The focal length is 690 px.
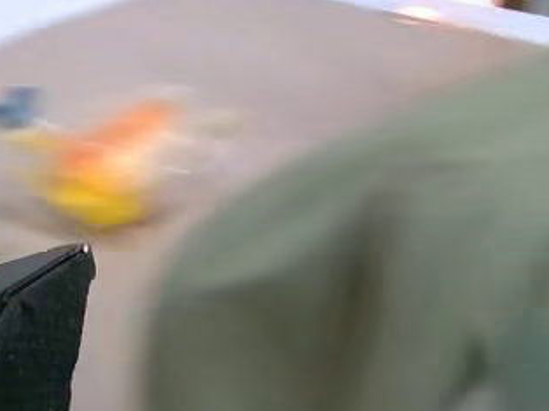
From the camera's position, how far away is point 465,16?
0.761m

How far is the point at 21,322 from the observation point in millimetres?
77

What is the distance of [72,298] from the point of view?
9.6cm

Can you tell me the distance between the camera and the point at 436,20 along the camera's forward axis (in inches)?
29.51

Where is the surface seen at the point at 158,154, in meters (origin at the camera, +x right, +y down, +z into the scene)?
(-0.068, -0.030, 0.407)

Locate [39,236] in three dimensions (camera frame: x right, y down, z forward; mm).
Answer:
(-140, 19, 410)

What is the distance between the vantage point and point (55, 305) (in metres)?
0.089

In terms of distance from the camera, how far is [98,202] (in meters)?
0.386

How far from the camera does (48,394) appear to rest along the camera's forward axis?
0.083 meters

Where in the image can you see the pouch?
(410, 329)

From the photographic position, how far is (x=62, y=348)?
0.090 m
